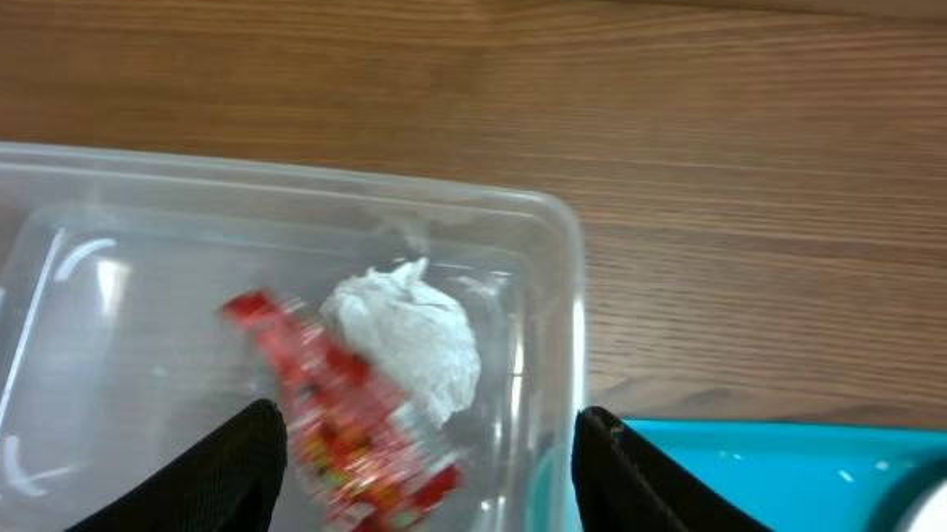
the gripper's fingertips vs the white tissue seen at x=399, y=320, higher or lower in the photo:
lower
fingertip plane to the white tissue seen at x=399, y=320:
16.0 cm
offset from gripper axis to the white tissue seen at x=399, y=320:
left: 1.7 cm, down: 8.7 cm
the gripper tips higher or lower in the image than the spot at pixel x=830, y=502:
higher
